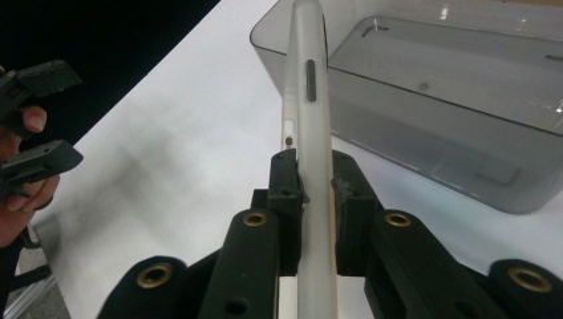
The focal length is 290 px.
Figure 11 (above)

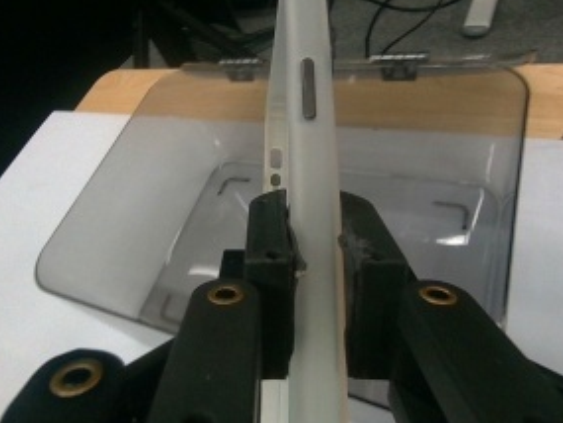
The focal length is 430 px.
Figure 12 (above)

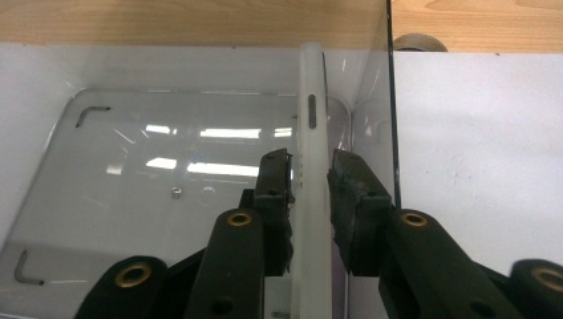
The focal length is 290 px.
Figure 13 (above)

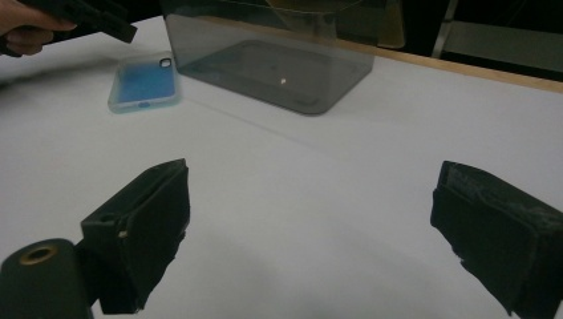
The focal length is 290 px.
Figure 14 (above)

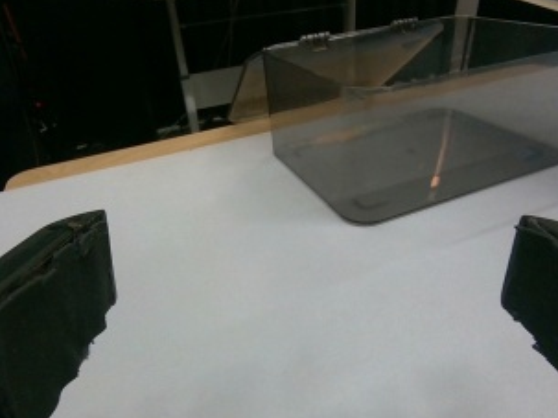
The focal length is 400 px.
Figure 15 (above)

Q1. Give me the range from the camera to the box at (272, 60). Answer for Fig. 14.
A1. 282mm

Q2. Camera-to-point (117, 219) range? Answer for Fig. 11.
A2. 326mm

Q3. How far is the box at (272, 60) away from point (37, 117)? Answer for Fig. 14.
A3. 256mm

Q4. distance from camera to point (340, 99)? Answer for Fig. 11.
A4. 211mm

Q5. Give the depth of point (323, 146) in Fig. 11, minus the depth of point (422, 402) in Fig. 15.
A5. -76mm

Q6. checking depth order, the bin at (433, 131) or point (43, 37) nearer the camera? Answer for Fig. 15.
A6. the bin at (433, 131)

